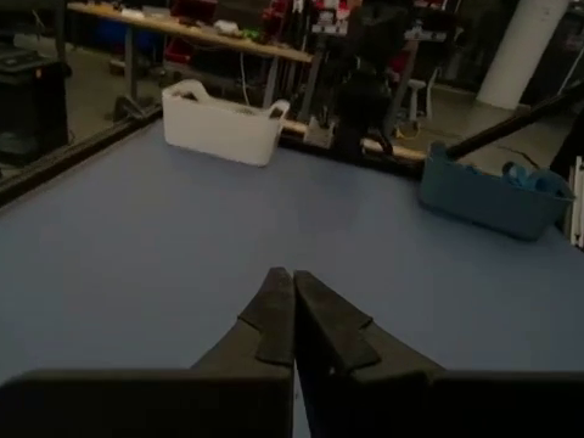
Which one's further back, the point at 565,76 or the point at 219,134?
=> the point at 565,76
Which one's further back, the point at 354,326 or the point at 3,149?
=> the point at 3,149
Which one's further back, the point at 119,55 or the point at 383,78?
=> the point at 119,55
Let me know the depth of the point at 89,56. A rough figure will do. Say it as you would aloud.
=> four hundred fifty-three centimetres
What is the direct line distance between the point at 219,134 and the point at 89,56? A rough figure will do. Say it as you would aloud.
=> four hundred ninety centimetres
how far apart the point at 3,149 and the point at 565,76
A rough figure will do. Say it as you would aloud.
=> five hundred seventy centimetres
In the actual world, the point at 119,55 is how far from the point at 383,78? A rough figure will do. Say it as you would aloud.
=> four hundred sixty centimetres
